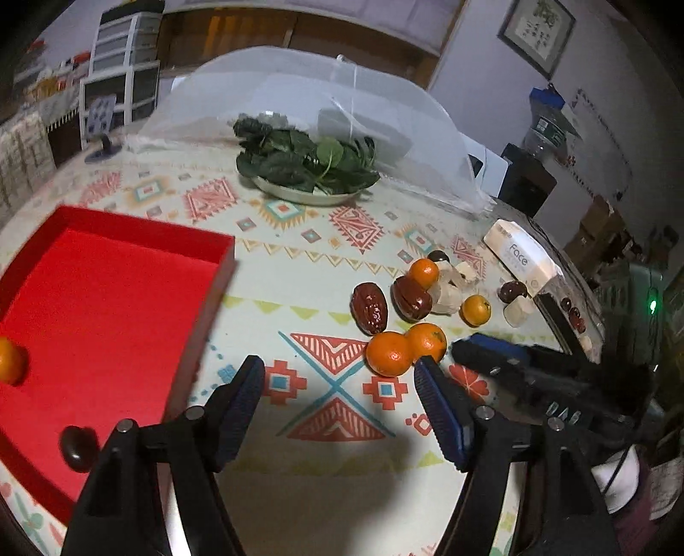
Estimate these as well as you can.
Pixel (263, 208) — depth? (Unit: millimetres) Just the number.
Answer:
284
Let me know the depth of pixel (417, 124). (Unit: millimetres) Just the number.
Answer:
420
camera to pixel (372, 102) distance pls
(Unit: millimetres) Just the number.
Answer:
422
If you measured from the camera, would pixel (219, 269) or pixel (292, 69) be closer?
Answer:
pixel (219, 269)
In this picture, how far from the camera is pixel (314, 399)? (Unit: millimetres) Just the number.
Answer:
164
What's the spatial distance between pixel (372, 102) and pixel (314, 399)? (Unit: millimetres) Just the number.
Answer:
520
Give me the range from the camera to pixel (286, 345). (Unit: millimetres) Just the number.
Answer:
184
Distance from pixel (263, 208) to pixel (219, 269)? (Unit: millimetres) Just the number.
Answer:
142
